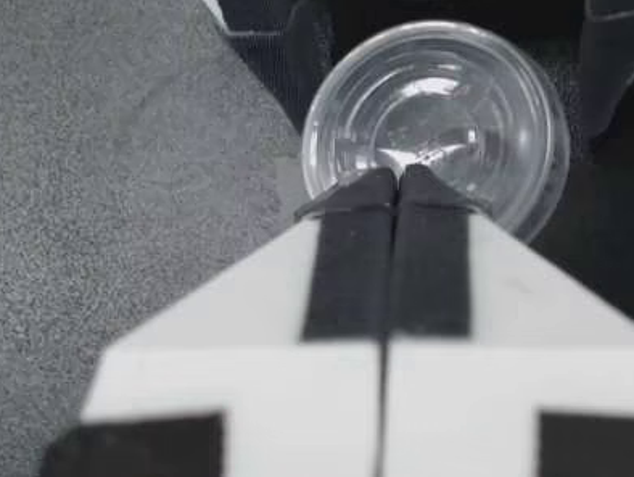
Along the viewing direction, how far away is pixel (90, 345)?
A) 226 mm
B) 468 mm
A)
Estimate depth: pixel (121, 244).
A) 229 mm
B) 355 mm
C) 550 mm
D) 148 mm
A)
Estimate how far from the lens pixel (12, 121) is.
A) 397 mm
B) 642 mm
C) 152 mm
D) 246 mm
D)
